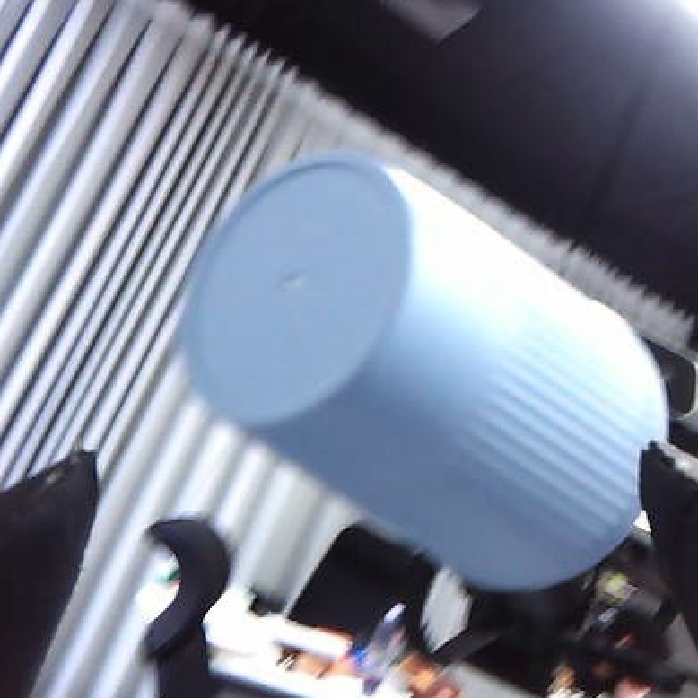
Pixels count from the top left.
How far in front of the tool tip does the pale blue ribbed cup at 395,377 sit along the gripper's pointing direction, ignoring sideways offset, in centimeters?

approx. 1.1 centimeters

